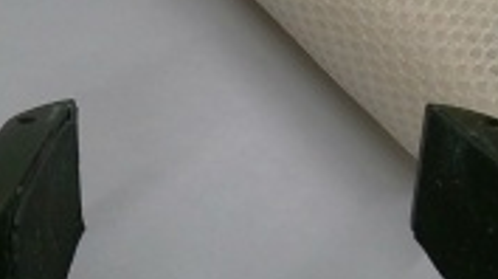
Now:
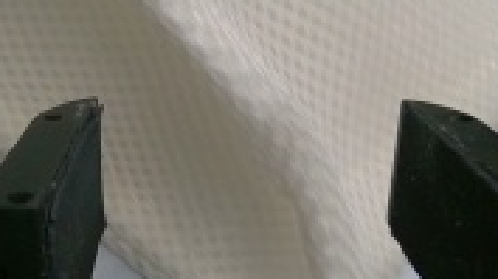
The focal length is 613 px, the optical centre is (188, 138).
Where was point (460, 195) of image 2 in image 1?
on the gripper
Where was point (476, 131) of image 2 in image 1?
on the gripper
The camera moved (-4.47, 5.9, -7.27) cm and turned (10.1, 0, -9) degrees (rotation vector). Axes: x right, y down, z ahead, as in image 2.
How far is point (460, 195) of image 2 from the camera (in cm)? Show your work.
Same point in image 1: it moves with the camera, so can't triangulate
Estimated depth ≈ 8.5 cm
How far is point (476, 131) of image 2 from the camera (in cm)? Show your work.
Same point in image 1: it moves with the camera, so can't triangulate
Estimated depth ≈ 9.2 cm
